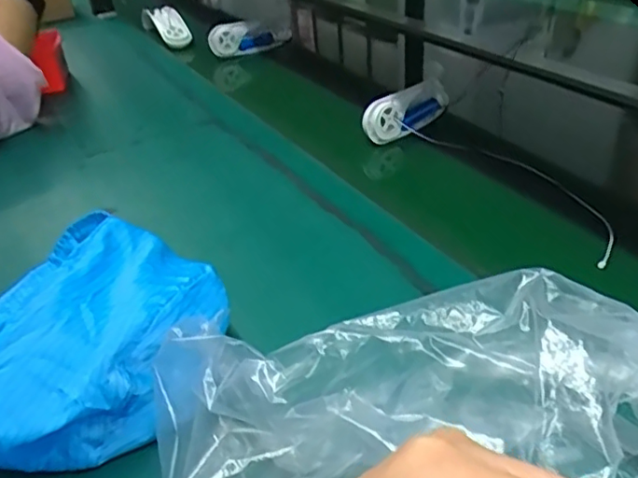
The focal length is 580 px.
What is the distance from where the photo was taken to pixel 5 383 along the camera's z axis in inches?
13.02

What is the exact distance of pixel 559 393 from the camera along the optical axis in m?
0.241

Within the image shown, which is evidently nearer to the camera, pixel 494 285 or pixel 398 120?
pixel 494 285

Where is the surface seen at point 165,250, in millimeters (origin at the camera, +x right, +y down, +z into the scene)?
(-118, 9, 447)

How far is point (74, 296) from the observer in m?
0.380

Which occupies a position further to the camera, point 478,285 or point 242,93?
point 242,93

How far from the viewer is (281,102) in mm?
1192

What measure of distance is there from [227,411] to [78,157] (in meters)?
0.510

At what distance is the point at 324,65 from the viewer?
1.205 m

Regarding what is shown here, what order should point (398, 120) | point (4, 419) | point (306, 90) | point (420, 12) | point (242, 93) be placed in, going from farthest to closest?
point (420, 12), point (306, 90), point (242, 93), point (398, 120), point (4, 419)

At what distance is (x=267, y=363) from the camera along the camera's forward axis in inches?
10.89

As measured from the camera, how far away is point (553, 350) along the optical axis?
0.817 feet

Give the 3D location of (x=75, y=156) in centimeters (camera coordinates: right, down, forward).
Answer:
(-29.6, -10.0, 70.6)

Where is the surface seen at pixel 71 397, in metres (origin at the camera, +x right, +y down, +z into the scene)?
(-0.138, 0.088, 0.325)

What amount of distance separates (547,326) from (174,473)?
193 mm

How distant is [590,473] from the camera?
0.752 feet

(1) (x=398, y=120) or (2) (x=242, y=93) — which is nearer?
(1) (x=398, y=120)

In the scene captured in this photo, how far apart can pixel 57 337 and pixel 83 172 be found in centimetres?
39.7

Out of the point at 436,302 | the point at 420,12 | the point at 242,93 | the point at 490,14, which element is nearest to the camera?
the point at 436,302

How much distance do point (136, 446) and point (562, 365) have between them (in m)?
0.248

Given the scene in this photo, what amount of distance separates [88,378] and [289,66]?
3.020 feet

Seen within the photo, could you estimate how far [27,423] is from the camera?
318 mm
